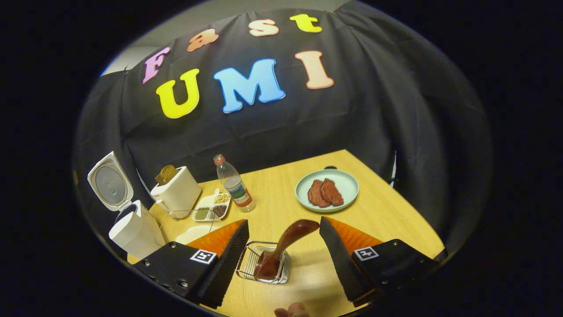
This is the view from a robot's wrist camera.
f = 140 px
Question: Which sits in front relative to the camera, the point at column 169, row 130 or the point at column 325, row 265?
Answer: point at column 325, row 265

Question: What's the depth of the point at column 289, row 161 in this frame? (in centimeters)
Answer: 83

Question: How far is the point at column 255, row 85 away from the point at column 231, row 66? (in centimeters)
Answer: 22

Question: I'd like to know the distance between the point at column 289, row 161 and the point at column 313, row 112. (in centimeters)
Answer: 35

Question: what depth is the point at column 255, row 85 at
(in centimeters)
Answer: 65

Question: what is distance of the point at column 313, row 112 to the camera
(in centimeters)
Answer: 73

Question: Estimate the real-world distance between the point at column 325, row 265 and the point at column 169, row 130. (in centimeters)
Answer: 103

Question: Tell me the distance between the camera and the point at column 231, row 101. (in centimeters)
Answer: 67

